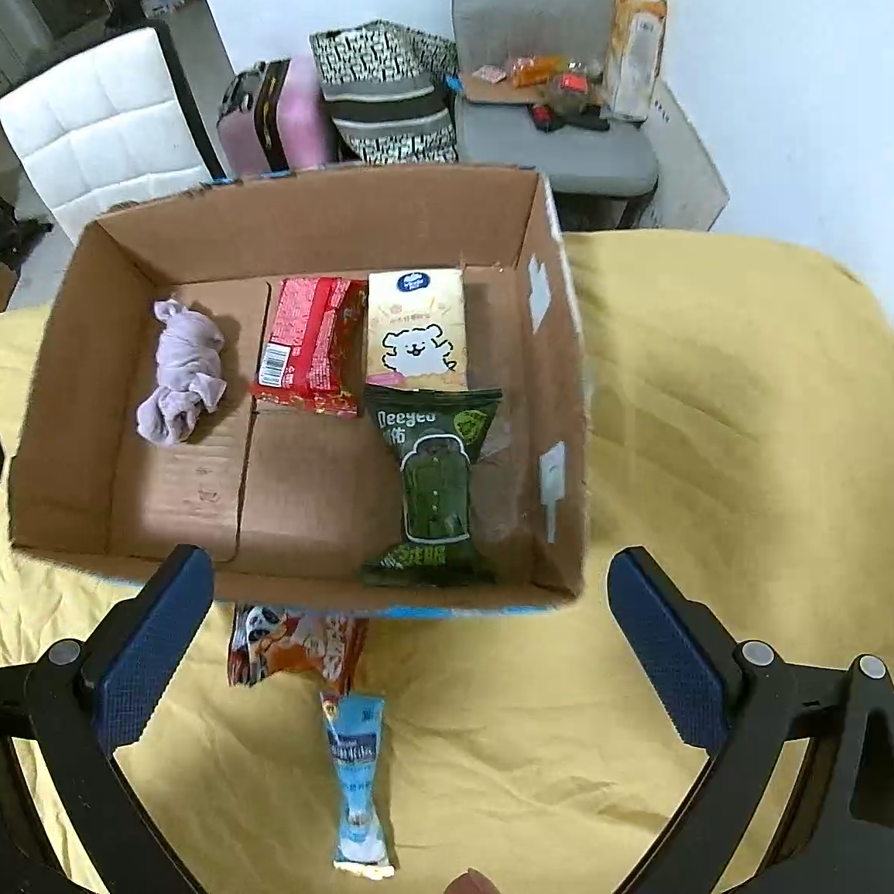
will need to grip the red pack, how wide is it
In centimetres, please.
about 6.4 centimetres
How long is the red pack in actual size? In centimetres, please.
about 9.8 centimetres
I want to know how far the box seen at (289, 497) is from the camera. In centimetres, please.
about 32.5 centimetres
